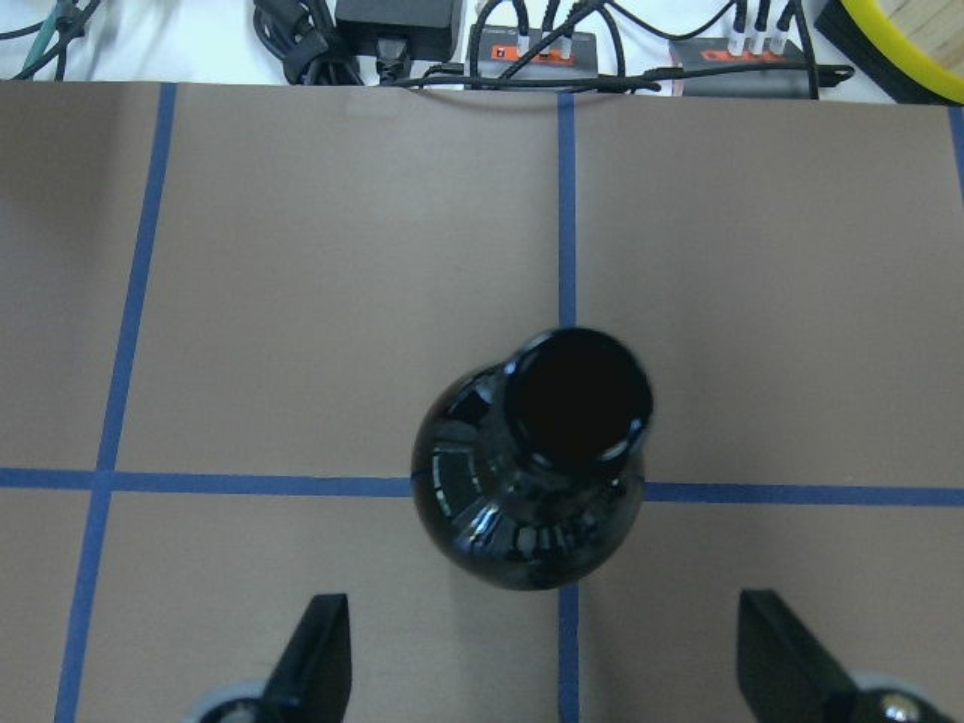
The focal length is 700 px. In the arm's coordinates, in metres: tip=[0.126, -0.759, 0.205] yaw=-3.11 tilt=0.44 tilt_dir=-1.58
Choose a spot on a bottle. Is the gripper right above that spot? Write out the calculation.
Bottle: pixel (527, 458)
Going straight down, the gripper lands at: (510, 606)
Offset right in the image ≈ -0.005 m (as if seen from straight overhead; perspective puts the point's pixel right of the landing spot)
Offset up in the image ≈ 0.026 m
Image right, in the arm's axes = (cos(yaw), sin(yaw)) = (cos(-3.11), sin(-3.11)) = (-1.000, -0.032)
Image up, in the arm's axes = (-sin(yaw), cos(yaw)) = (0.032, -1.000)
Move = offset right × image right + offset up × image up = -0.005 × (-1.000, -0.032) + 0.026 × (0.032, -1.000) = (0.006, -0.026) m
Goal = tip + move = (0.126, -0.759) + (0.006, -0.026) = (0.132, -0.785) m
Distance to move = √(0.006² + (-0.026)²) = 0.027 m
Lined up (within 0.02 m)? 0.027 ≥ 0.02, so no
